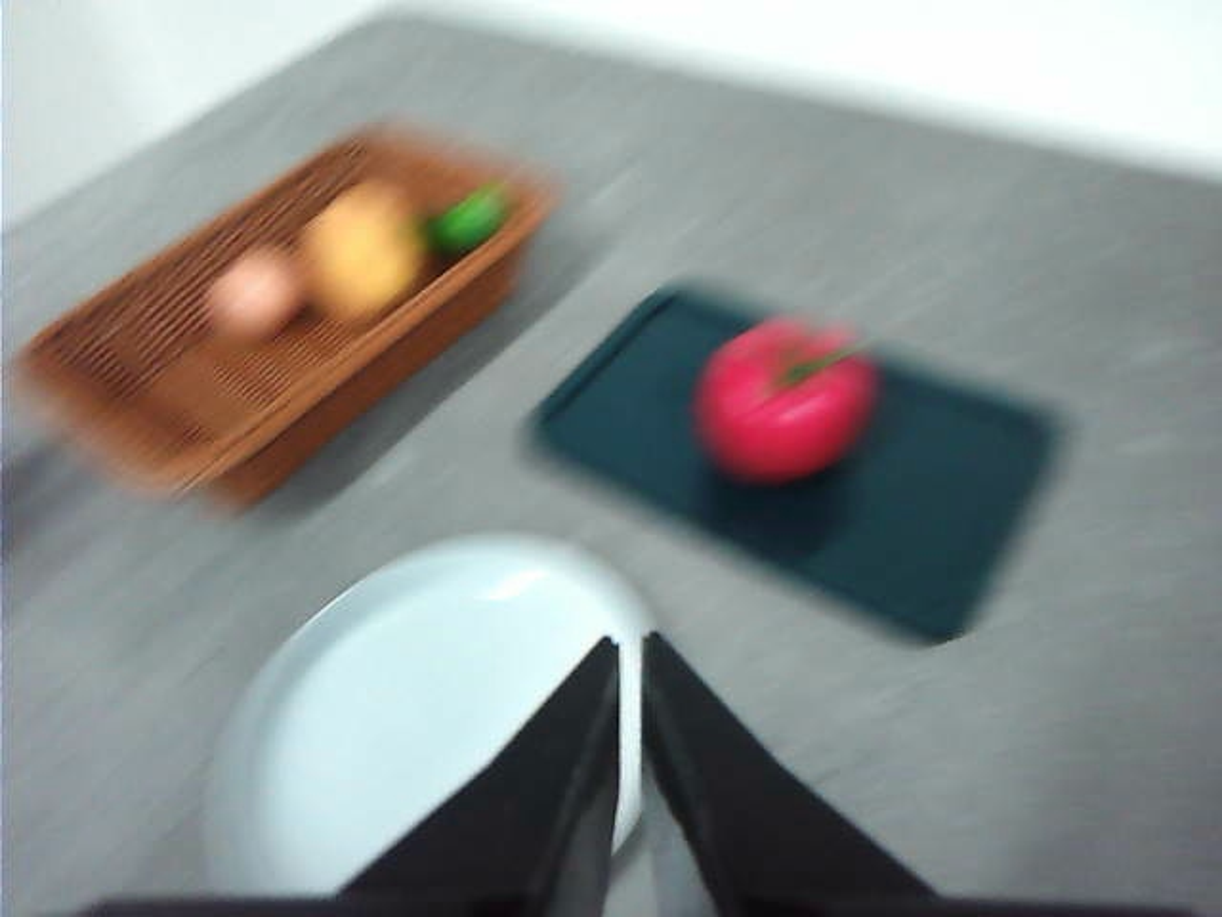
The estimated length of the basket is 0.292 meters.
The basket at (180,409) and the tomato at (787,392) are 0.372 meters apart.
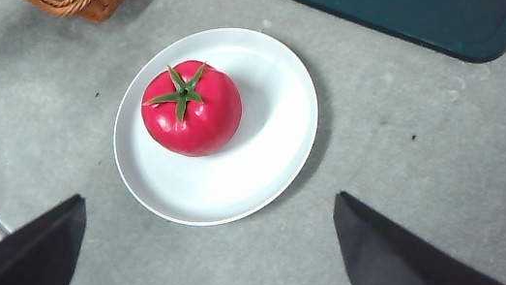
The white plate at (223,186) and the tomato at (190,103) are 0.081 meters apart.
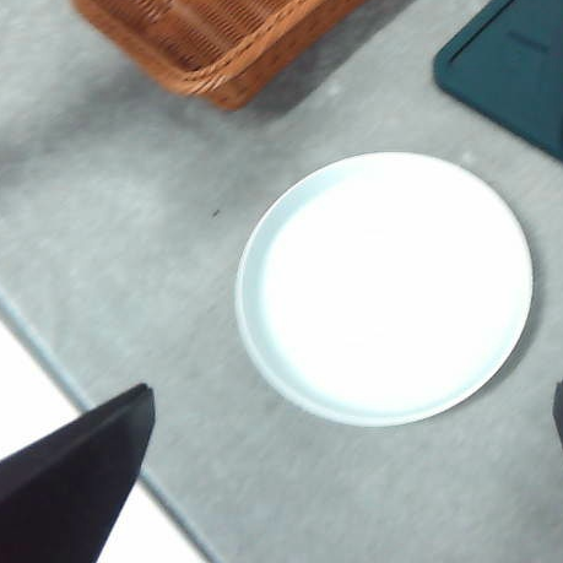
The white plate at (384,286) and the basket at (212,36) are 0.276 meters apart.
